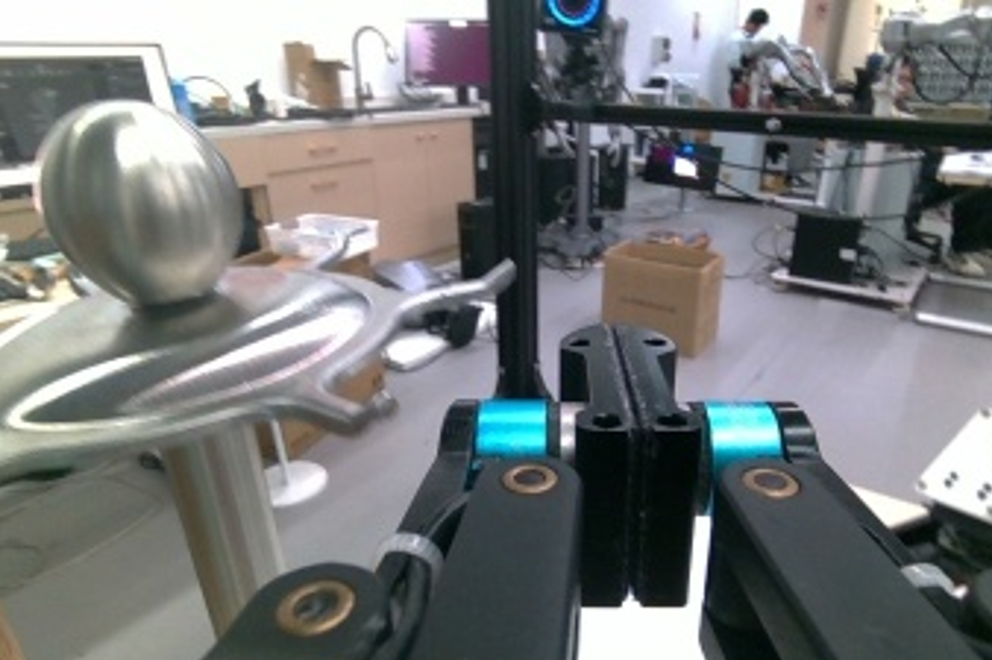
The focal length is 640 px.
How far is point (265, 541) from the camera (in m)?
0.14
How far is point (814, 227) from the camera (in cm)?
304.0
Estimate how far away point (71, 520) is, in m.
1.64
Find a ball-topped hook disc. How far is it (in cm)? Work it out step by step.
Position in the image: (133, 195)
Edges: (77, 264), (203, 138)
Size in the image = sqrt((203 - 77)^2 + (264 - 138)^2) = 178 px
Physical size ≈ 3.2 cm
Distance from the camera = focal length * physical size / size in the image = 640 * 3.2 / 178 = 11.5 cm
